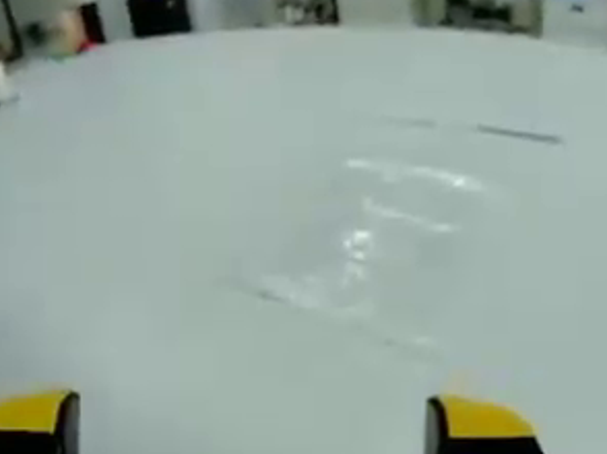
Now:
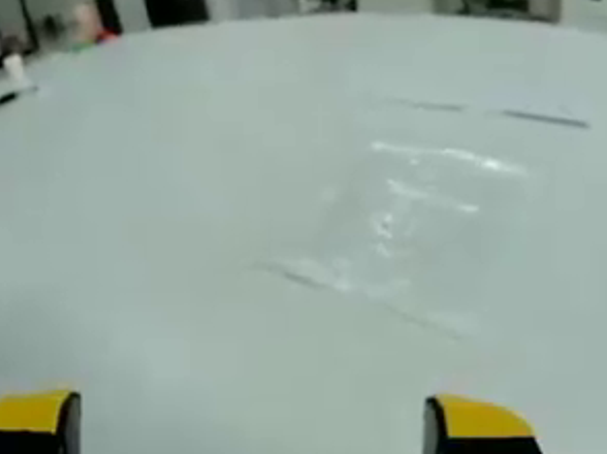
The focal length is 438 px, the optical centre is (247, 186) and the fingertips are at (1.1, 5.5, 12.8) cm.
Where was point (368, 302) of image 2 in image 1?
[339, 321]
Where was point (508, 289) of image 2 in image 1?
[481, 308]
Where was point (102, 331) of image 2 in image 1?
[80, 343]
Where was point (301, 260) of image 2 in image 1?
[274, 278]
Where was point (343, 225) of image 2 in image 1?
[318, 243]
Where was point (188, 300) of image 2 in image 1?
[164, 315]
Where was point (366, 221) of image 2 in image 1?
[339, 239]
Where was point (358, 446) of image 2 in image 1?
out of view
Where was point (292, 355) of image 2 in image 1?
[264, 372]
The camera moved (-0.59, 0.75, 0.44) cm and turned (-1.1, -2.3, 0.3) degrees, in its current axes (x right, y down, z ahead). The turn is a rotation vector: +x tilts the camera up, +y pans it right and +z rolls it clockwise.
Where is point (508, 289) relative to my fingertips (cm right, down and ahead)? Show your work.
Same point in image 1: (481, 308)
Lens distortion: large, but it has little effect on this depth
Without the rotation = (481, 308) rotated by (1.1, 2.3, -0.3) degrees = (503, 300)
Disparity in y = 300 − 289 = 11 px
Pixels from centre = 300 − 186 = 114 px
Depth = (focal length × move down − pixels from centre × move ahead) / disparity = (438 × 0.75 − 114 × 0.44) / 11 = (328.5 − 50.16) / 11 = 278.34 / 11 = 25.3 cm
Right of the camera ≈ 17.7 cm
Down from the camera ≈ 7.1 cm
From the fingertips = (right, down, depth) − fingertips = (17.7, 7.1, 25.3) − (1.1, 5.5, 12.8) = (16.6, 1.6, 12.5) cm
If I closed now, would that point be between the fingertips? no
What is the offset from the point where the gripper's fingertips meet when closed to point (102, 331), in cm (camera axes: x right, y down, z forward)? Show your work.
Same point in image 1: (80, 343)
Lens distortion: too large to triangulate
Estimated depth ≈ 30.5 cm
Right of the camera ≈ -11.0 cm
Down from the camera ≈ 11.0 cm
From the fingertips = (right, down, depth) − fingertips = (-11.0, 11.0, 30.5) − (1.1, 5.5, 12.8) = (-12.1, 5.5, 17.7) cm
If I closed now, would that point be between the fingertips? no
